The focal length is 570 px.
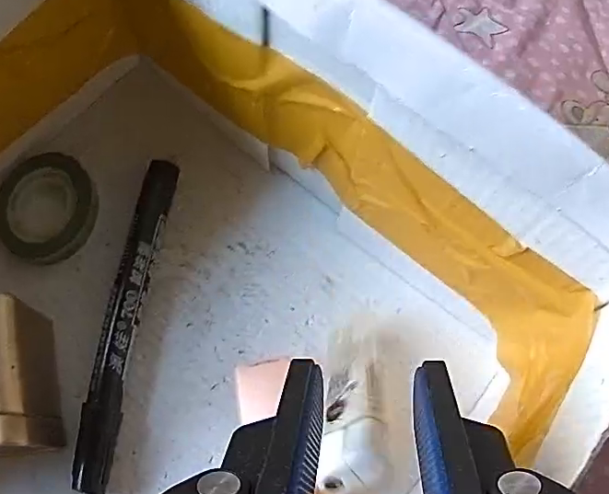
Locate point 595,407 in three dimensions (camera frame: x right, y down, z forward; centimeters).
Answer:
(5.9, 3.4, 10.3)

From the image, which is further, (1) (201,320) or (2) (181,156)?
(2) (181,156)

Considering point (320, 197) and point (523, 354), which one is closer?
point (523, 354)

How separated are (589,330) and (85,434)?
0.172 metres

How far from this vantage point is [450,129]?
0.131m

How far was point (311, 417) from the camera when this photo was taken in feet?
0.342

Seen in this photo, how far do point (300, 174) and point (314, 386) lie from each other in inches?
4.94

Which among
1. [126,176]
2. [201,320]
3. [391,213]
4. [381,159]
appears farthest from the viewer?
[126,176]

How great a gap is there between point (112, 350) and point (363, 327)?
0.314 feet

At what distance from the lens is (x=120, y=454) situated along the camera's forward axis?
0.198 m

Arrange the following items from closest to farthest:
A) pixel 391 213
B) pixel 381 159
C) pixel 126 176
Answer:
pixel 381 159, pixel 391 213, pixel 126 176

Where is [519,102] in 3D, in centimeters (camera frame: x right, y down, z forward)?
(4.6, -3.1, 11.3)

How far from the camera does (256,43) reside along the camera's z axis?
0.549ft

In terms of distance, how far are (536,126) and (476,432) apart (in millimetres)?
65

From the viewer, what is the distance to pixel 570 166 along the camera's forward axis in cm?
11.3

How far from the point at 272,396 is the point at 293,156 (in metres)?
0.091

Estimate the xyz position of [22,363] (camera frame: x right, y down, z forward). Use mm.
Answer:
(-95, 39, 171)

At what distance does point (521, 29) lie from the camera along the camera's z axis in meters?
0.274

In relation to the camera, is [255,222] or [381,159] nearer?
[381,159]

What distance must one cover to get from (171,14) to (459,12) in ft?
0.531

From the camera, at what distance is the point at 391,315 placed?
21.9 cm

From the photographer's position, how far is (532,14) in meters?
0.279

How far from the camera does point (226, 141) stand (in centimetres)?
24.3
